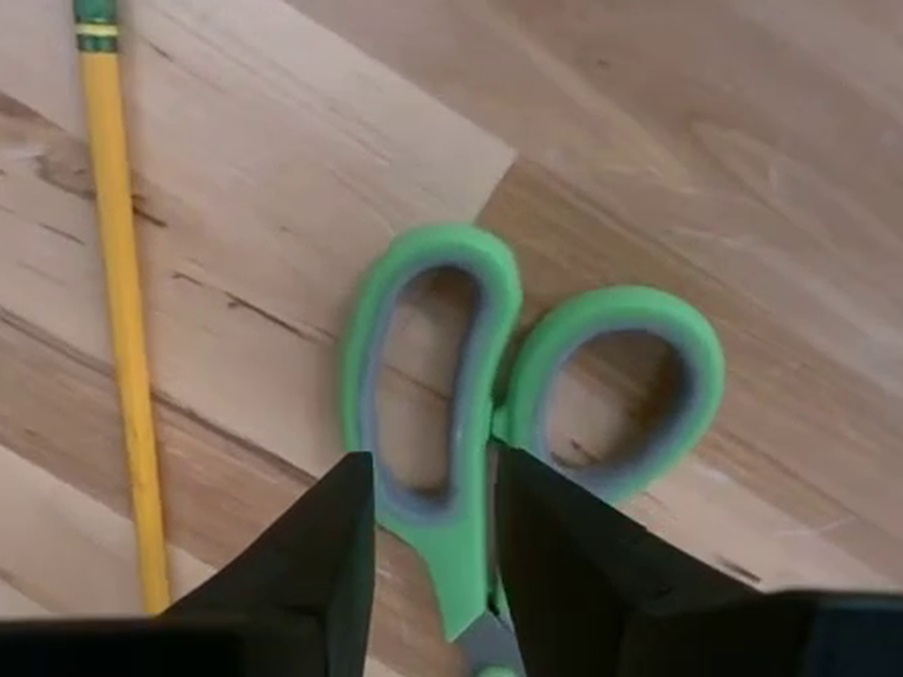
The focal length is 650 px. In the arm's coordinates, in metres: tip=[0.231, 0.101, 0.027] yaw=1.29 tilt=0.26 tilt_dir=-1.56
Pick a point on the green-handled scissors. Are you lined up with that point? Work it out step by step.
Green-handled scissors: at (440, 522)
Where the gripper would land: (458, 384)
Error right in the picture ≈ -0.002 m
Error up in the picture ≈ -0.036 m
Picture right, in the arm's axes = (cos(yaw), sin(yaw)) = (cos(1.29), sin(1.29)) = (0.277, 0.961)
Picture up, in the arm's axes = (-sin(yaw), cos(yaw)) = (-0.961, 0.277)
Move = error right * picture right + error up * picture up = -0.002 * (0.277, 0.961) + (-0.036) * (-0.961, 0.277) = (0.034, -0.012) m
Target = tip + move = (0.231, 0.101) + (0.034, -0.012) = (0.265, 0.089) m
Length of the move = sqrt(0.034^2 + (-0.012)^2) = 0.036 m
Lined up (within 0.02 m)? 0.036 >= 0.02, so no
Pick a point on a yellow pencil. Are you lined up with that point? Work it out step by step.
Yellow pencil: at (111, 142)
Where the gripper would land: (458, 384)
Error right in the picture ≈ -0.073 m
Error up in the picture ≈ 0.048 m
Picture right, in the arm's axes = (cos(yaw), sin(yaw)) = (cos(1.29), sin(1.29)) = (0.277, 0.961)
Picture up, in the arm's axes = (-sin(yaw), cos(yaw)) = (-0.961, 0.277)
Move = error right * picture right + error up * picture up = -0.073 * (0.277, 0.961) + 0.048 * (-0.961, 0.277) = (-0.066, -0.057) m
Target = tip + move = (0.231, 0.101) + (-0.066, -0.057) = (0.165, 0.044) m
Length of the move = sqrt((-0.066)^2 + (-0.057)^2) = 0.087 m
Lined up (within 0.02 m)? 0.087 >= 0.02, so no
